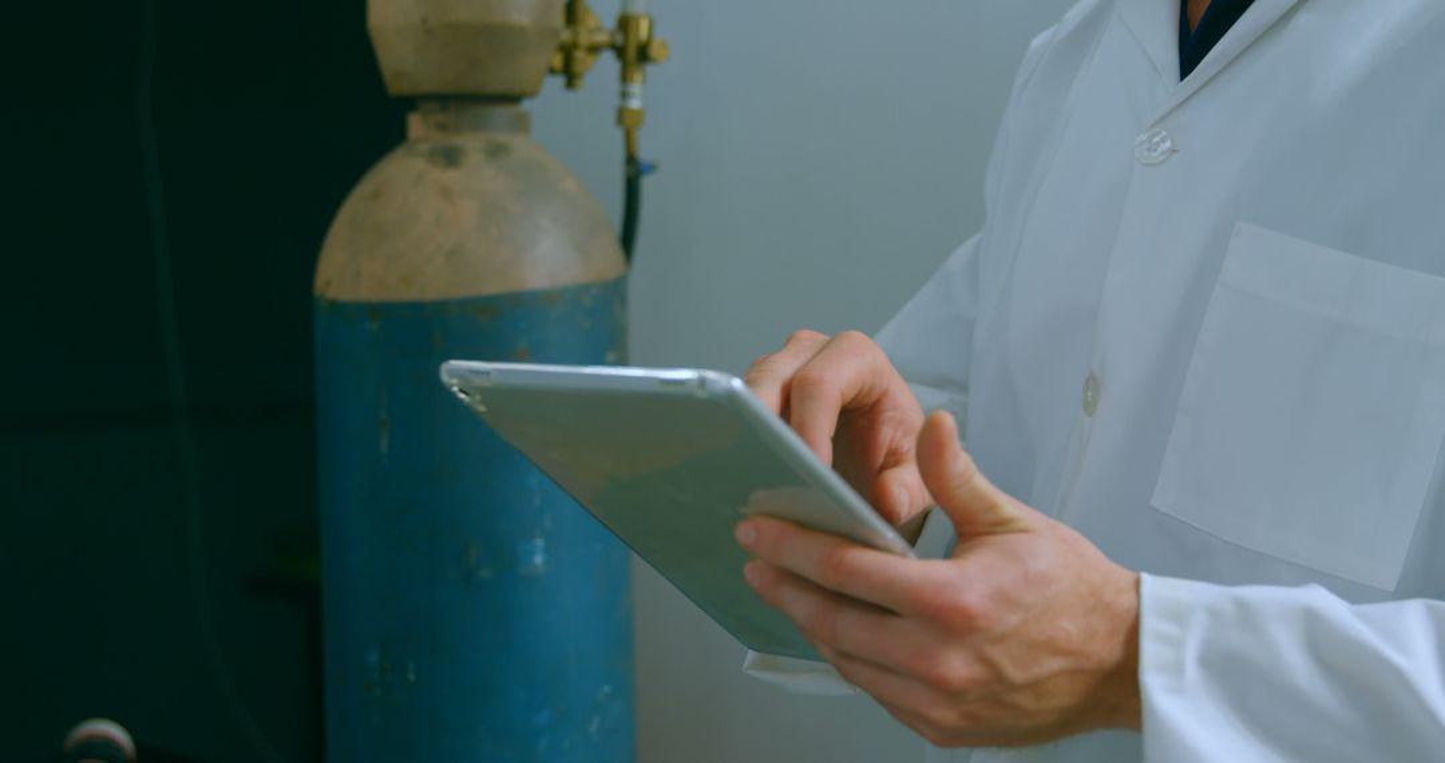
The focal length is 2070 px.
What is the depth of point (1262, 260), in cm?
98.8
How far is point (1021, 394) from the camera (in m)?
1.156
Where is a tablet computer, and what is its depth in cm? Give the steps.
Location: (675, 474)
Endpoints: (450, 362), (909, 552)
Span in the image = √((909 − 450)² + (552 − 362)²) = 497 px
Real span ≈ 20.7 cm
Depth = focal length × real span / span in the image = 2070 × 20.7 / 497 = 86.2 cm
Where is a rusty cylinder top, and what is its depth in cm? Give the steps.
Location: (466, 214)
Endpoints: (327, 234), (596, 202)
Span in the image = √((596 − 327)² + (234 − 202)²) = 271 px
Real span ≈ 19.3 cm
Depth = focal length × real span / span in the image = 2070 × 19.3 / 271 = 147.4 cm
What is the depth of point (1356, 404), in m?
0.958
